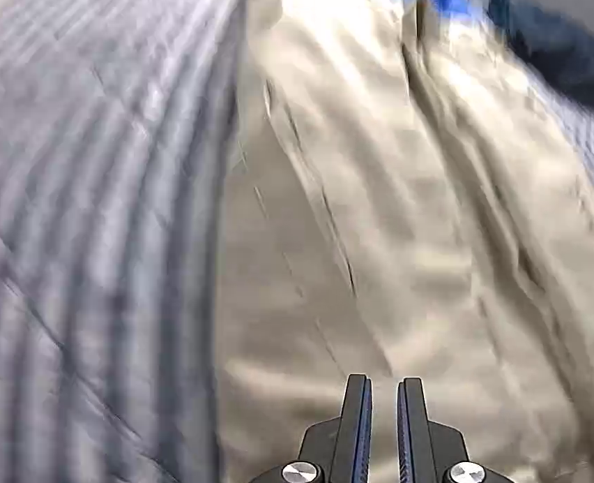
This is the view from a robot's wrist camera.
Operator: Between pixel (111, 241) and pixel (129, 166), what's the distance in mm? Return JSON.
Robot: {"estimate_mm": 52}
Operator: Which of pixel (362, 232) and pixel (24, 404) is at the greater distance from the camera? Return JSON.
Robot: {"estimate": "pixel (362, 232)"}
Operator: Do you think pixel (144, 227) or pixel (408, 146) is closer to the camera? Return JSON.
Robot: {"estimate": "pixel (144, 227)"}
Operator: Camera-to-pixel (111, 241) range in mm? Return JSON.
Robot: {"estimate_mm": 195}
